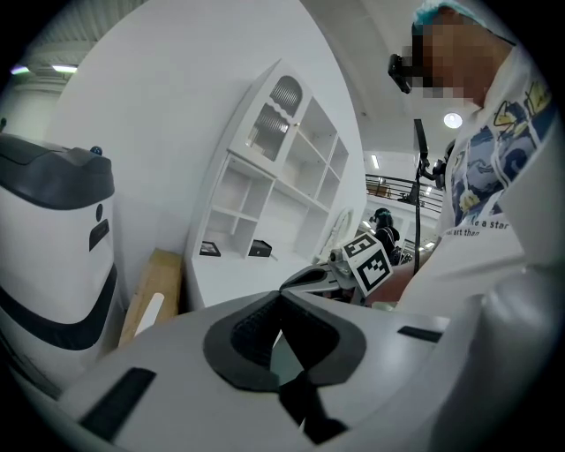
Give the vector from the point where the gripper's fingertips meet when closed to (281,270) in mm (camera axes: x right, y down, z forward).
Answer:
(-4, 226, 696)

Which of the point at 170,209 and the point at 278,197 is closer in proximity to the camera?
the point at 170,209

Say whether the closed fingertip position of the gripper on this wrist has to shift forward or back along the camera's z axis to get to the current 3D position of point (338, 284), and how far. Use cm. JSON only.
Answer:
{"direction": "forward", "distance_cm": 8.4}

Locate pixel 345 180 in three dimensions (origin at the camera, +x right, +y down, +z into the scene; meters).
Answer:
(0.901, -0.631, 1.688)

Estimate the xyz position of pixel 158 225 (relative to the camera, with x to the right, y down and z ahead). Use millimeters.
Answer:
(-652, -2, 565)

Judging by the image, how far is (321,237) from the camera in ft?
4.093

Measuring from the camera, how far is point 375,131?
11.555 ft

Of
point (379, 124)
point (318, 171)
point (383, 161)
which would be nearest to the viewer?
point (318, 171)

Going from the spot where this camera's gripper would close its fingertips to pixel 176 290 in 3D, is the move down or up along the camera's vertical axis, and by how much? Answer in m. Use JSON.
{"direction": "down", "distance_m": 0.198}

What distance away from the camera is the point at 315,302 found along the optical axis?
8.5 cm

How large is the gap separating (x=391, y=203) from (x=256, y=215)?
5140mm

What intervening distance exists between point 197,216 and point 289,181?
2.395ft

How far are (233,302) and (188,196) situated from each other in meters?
0.742

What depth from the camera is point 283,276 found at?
0.734 metres

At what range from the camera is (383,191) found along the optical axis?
422.0 cm

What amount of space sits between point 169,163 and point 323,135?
1.158 meters

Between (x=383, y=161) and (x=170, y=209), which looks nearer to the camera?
(x=170, y=209)

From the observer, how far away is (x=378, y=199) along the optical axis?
13.622 ft

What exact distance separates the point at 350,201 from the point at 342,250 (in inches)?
82.87

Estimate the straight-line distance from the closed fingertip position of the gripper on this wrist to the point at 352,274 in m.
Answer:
0.135

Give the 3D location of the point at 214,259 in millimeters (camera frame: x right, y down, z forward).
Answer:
(-322, 165, 597)

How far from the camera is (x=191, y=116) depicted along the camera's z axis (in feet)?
1.656

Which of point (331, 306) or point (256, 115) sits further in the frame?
point (256, 115)

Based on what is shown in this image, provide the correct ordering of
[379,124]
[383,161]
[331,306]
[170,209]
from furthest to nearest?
1. [383,161]
2. [379,124]
3. [170,209]
4. [331,306]

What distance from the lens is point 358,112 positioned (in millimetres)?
3426

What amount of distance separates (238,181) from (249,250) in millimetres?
432

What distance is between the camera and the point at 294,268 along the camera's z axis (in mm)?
922
